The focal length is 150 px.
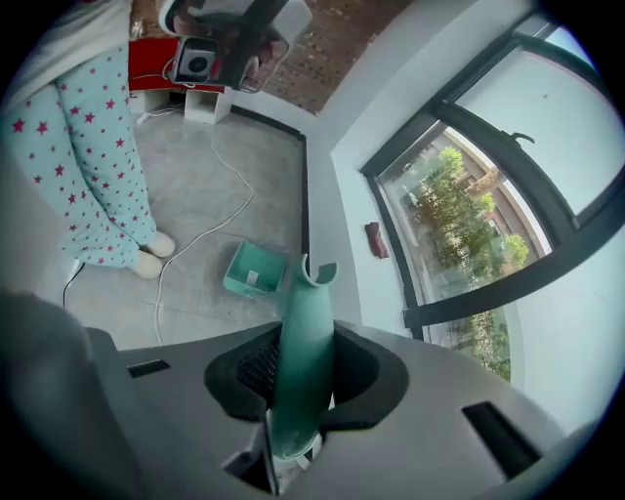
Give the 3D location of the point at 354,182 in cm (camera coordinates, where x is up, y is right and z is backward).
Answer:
(38.4, 25.9, -82.6)

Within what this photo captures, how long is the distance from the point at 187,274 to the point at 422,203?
3.918 ft

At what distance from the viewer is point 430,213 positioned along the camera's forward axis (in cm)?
61.6

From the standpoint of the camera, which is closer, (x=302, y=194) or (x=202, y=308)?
(x=202, y=308)

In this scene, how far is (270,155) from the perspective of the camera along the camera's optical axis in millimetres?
1199

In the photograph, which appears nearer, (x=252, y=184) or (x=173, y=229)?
(x=173, y=229)

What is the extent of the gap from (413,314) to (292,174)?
1.307m

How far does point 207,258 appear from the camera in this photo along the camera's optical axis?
2.011 ft

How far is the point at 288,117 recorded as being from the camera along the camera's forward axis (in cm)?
145.7

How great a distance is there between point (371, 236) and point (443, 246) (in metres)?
0.343

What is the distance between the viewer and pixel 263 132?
134.6 centimetres

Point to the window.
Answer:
(470, 194)

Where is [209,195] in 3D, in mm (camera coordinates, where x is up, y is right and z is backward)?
(296, -593, -745)

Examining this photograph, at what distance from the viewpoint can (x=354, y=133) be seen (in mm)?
738

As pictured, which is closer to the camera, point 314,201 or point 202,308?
point 202,308

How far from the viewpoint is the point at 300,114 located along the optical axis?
143.5 centimetres

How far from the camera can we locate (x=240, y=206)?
825 millimetres

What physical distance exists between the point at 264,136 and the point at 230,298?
157.4cm
